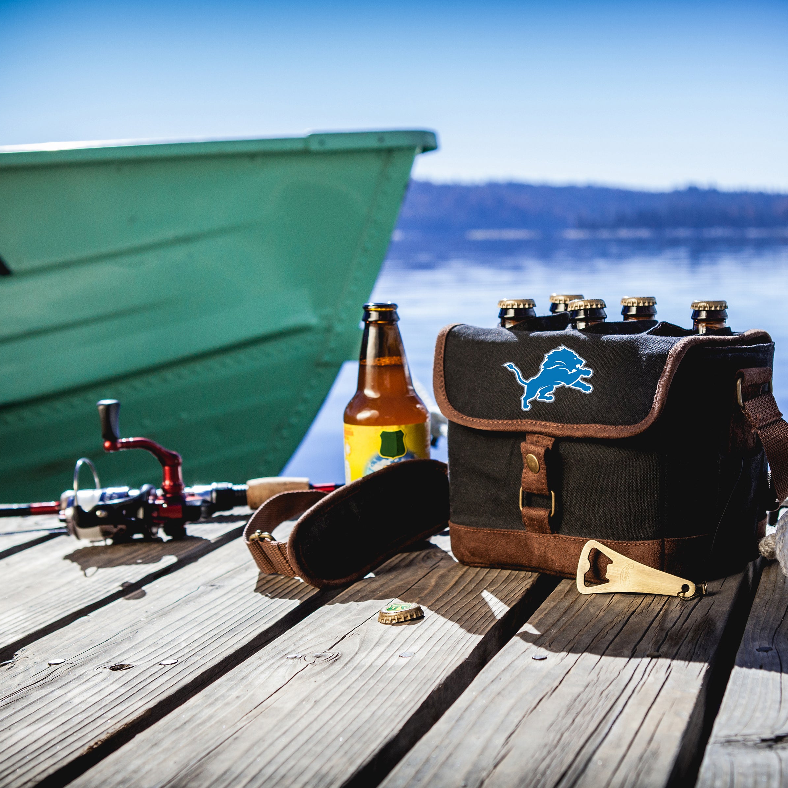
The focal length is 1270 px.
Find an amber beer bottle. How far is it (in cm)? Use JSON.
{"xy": [383, 401], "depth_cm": 97.3}
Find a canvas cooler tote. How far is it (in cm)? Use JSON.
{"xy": [611, 444], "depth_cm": 83.1}
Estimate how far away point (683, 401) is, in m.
0.813
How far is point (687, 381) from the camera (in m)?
0.810
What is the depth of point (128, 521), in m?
1.004
